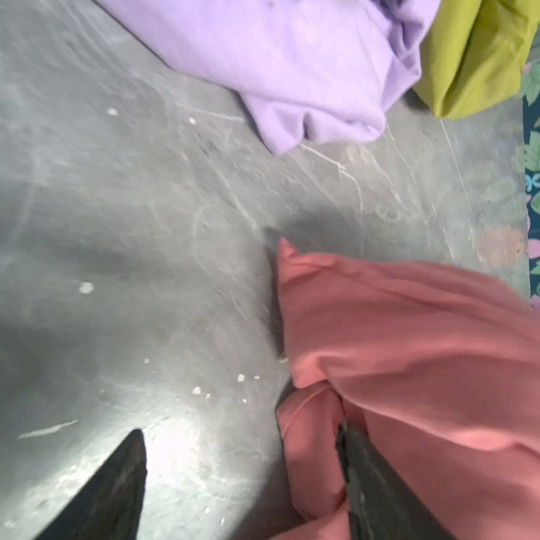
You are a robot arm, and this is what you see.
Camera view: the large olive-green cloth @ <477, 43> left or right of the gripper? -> right
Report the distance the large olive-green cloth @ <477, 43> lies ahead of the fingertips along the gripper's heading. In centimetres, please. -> 21.6 cm
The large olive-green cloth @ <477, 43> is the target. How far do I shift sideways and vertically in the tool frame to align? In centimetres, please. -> 17.8 cm right, 13.1 cm up
